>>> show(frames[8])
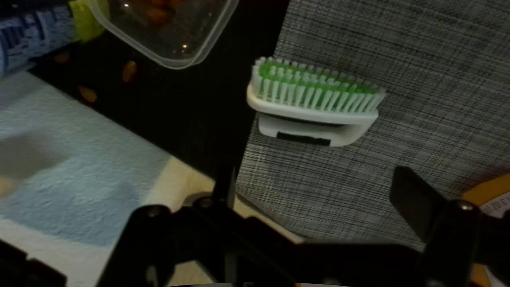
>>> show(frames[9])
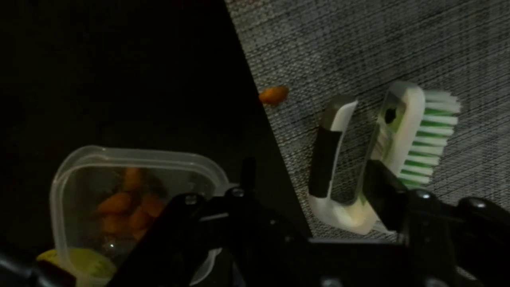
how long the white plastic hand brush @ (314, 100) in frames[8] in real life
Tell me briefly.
I'd say 10.4 cm.
